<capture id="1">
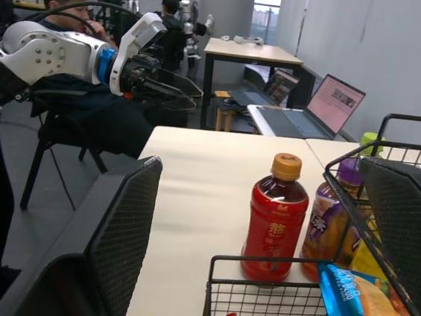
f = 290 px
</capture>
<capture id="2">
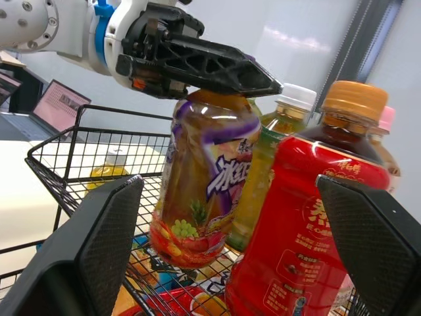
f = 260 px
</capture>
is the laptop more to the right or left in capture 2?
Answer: left
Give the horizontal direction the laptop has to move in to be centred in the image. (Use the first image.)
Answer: left
